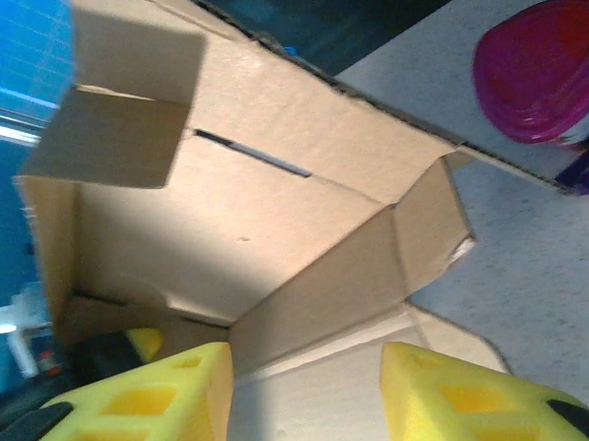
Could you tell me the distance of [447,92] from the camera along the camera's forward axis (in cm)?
42.0

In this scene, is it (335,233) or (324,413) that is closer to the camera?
(335,233)

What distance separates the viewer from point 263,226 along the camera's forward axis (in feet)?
0.774

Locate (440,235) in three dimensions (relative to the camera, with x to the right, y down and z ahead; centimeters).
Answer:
(6.4, 0.7, 16.8)

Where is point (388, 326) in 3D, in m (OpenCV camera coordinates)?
(0.049, 0.055, 0.198)

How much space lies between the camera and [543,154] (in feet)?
1.102

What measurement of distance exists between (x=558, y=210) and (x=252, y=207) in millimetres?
267

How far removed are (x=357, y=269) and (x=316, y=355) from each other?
0.241 feet

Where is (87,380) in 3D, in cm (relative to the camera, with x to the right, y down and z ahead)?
(-17.0, 13.1, 31.6)

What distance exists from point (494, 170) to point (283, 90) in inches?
11.71

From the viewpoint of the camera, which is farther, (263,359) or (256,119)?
(263,359)

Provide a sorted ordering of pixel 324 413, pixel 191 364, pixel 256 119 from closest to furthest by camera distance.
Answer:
pixel 191 364, pixel 256 119, pixel 324 413

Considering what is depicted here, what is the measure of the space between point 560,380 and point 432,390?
0.314m

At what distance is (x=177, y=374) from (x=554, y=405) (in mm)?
65

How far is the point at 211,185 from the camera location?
206mm

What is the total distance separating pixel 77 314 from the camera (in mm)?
341

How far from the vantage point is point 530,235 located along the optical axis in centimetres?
33.4

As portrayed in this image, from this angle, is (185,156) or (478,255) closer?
(185,156)

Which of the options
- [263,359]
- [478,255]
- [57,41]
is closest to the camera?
[263,359]

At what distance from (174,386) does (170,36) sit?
0.110 m

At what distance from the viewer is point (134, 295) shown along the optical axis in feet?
1.136

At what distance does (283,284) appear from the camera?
30.5cm

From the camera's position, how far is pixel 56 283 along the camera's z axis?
0.248 meters
